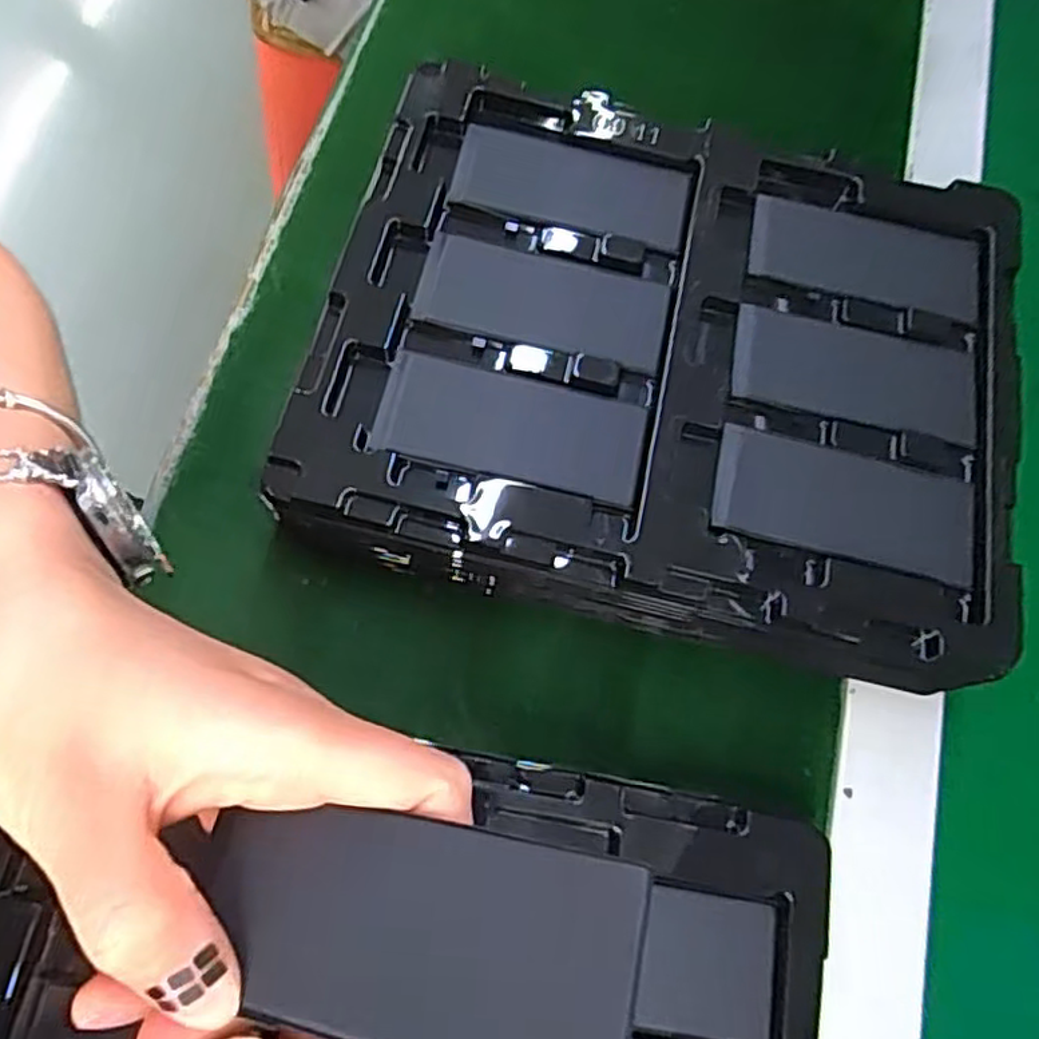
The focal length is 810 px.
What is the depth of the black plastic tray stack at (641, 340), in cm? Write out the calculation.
Edges: (277, 424), (1023, 599)
Real size ≈ 32.1 cm
Size in the image = sqrt((1023 - 277)^2 + (599 - 424)^2) = 766 px
Distance = focal length * real size / size in the image = 810 * 32.1 / 766 = 33.9 cm
